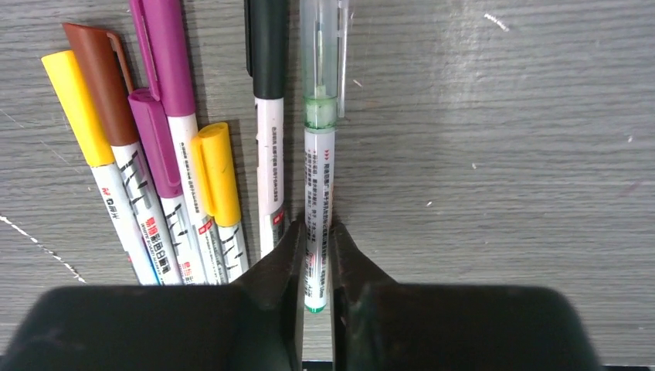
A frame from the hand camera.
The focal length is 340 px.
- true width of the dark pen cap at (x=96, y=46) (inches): 0.6
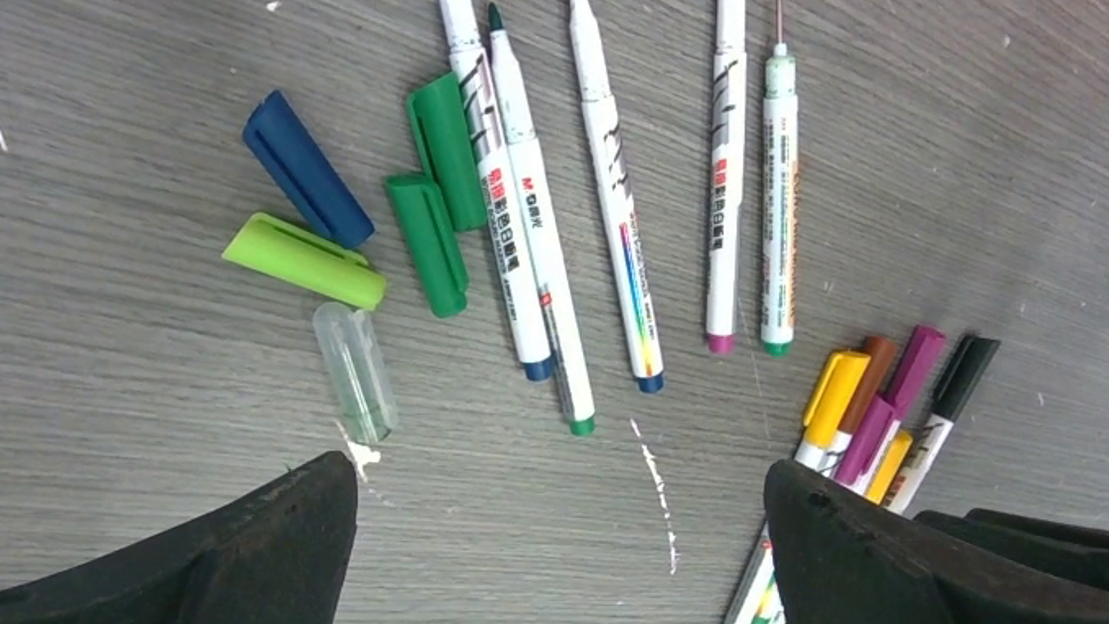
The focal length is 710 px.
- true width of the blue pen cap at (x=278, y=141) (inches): 0.5
